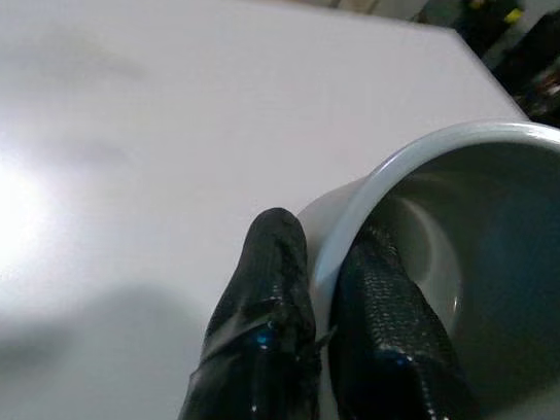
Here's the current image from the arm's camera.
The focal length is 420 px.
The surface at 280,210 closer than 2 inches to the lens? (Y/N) N
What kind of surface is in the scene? A smooth, pale tabletop
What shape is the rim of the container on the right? The rim is round, though only part of it is in view.
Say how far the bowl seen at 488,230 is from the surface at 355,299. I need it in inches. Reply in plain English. The distance of the bowl seen at 488,230 from the surface at 355,299 is about 3.2 inches.
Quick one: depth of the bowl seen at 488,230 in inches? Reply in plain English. From the lens, the bowl seen at 488,230 is about 5.0 inches away.
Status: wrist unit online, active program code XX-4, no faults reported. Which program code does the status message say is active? The active program code is XX-4.
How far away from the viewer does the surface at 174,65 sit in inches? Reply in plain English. From the viewpoint of this photo, the surface at 174,65 is 13.2 inches away.
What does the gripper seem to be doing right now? Gripping a container by its rim
